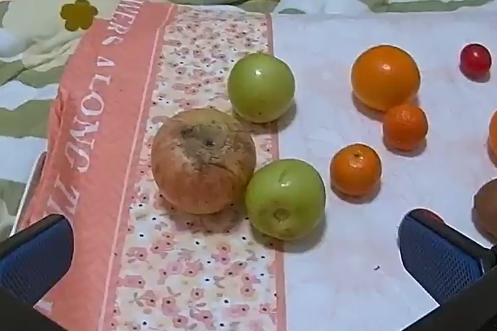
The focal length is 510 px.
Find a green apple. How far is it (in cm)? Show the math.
Position in the image: (288, 195)
Edges: (249, 216), (323, 182)
Size in the image = √((323 − 249)² + (216 − 182)²) = 81 px
Physical size ≈ 5.2 cm
Distance = focal length × physical size / size in the image = 510 × 5.2 / 81 = 32.7 cm
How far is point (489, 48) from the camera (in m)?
0.480
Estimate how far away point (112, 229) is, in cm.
34.8
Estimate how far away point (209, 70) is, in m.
0.473
